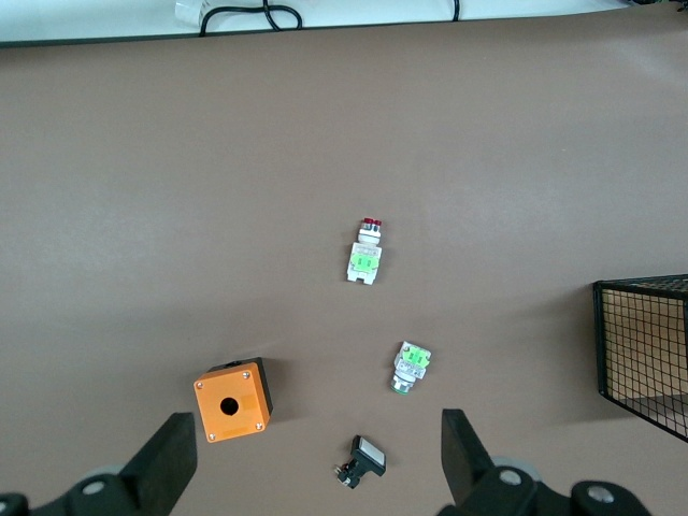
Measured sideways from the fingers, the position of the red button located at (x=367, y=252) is 3 centimeters right.
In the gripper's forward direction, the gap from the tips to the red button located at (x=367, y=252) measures 38 centimeters.
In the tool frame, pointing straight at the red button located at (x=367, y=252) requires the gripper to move up.
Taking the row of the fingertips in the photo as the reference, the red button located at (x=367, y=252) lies above it.
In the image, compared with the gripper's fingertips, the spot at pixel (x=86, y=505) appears lower.
